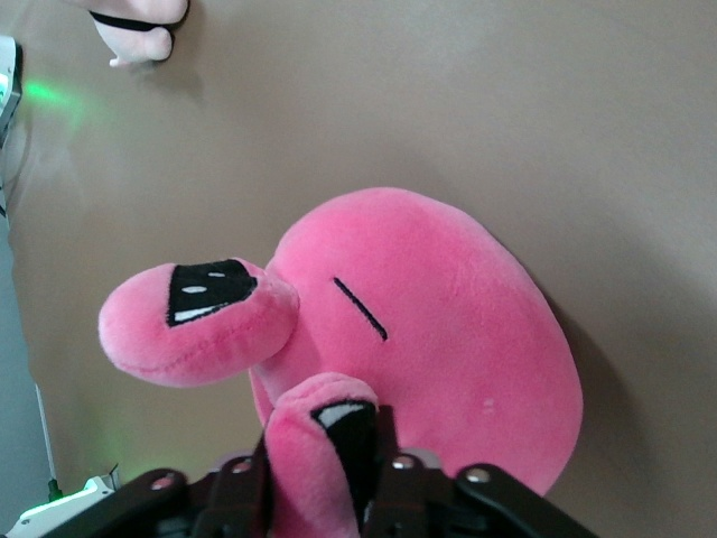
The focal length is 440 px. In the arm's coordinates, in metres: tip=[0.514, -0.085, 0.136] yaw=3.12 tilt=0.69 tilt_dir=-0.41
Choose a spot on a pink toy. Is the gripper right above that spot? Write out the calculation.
Pink toy: pixel (448, 337)
Where the gripper would land: (476, 385)
Offset right in the image: about 0.030 m, ignoring height (the point only appears left of the landing spot because of the viewpoint)
Offset up in the image: about 0.033 m
Image right, in the arm's axes = (cos(yaw), sin(yaw)) = (cos(3.12), sin(3.12)) = (-1.000, 0.022)
Image up, in the arm's axes = (-sin(yaw), cos(yaw)) = (-0.022, -1.000)
Move = offset right * image right + offset up * image up = 0.030 * (-1.000, 0.022) + 0.033 * (-0.022, -1.000) = (-0.031, -0.032) m
Goal = tip + move = (0.514, -0.085) + (-0.031, -0.032) = (0.483, -0.117) m
Length of the move = sqrt((-0.031)^2 + (-0.032)^2) = 0.045 m
Lined up (within 0.02 m)? 0.045 >= 0.02, so no
